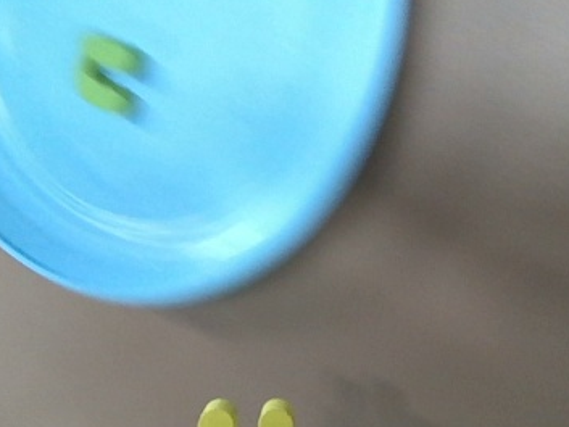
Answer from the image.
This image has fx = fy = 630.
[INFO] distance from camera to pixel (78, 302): 25.6 centimetres.
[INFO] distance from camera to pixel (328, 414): 21.4 centimetres.
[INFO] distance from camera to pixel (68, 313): 26.0 centimetres.
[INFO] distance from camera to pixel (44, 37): 22.6 centimetres.
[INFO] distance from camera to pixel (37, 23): 22.5 centimetres.
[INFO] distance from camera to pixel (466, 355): 18.8 centimetres.
